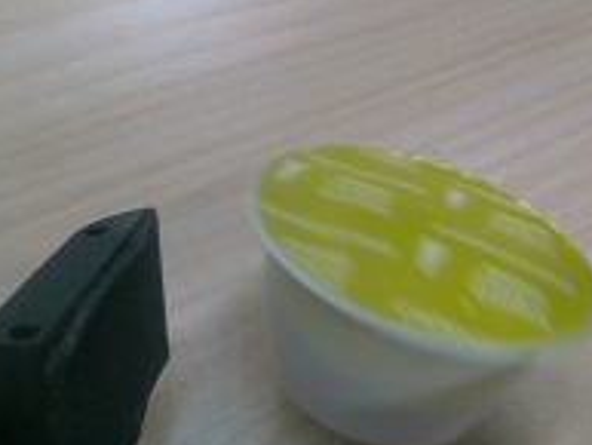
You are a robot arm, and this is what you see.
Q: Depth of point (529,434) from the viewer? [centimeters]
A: approx. 12.2 cm
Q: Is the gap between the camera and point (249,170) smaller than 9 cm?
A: nope
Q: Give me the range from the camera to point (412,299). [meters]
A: approx. 0.088 m
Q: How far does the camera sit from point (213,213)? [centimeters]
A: approx. 13.9 cm
